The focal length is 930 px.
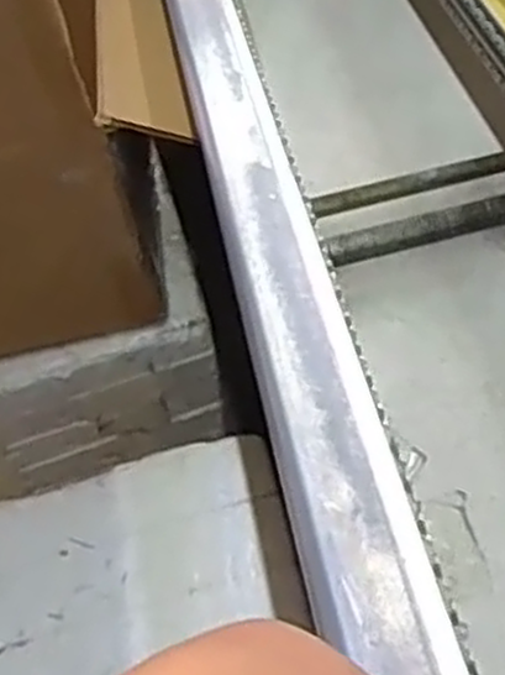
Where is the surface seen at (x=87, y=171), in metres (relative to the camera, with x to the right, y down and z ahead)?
(-0.118, -0.119, 0.663)

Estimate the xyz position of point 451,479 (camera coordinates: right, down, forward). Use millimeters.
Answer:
(110, 75, 530)

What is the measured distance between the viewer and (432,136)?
720 millimetres

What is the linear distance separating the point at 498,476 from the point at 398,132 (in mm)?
313

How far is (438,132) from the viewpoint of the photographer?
2.372 ft

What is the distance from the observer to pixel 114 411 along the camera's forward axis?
0.853m

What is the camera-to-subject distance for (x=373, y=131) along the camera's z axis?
2.412ft

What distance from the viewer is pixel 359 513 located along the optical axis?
15.72 inches

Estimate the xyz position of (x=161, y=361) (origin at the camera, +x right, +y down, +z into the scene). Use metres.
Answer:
(-0.077, 0.017, 0.820)

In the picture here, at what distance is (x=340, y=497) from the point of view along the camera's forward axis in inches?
15.94

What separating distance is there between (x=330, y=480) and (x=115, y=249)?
0.368m

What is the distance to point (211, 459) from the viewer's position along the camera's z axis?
72.7cm

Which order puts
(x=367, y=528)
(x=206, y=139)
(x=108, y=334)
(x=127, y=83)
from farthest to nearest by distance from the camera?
1. (x=108, y=334)
2. (x=127, y=83)
3. (x=206, y=139)
4. (x=367, y=528)

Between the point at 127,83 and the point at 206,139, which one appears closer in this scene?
the point at 206,139

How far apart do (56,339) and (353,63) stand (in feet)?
1.146

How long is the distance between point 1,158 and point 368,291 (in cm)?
27.0

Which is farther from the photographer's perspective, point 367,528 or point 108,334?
point 108,334

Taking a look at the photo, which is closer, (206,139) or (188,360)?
(206,139)

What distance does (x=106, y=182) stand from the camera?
2.226 feet

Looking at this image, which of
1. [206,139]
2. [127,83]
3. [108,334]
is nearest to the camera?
[206,139]

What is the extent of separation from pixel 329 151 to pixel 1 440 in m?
0.377

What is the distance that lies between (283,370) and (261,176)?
149mm

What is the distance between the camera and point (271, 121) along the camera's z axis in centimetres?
58.9
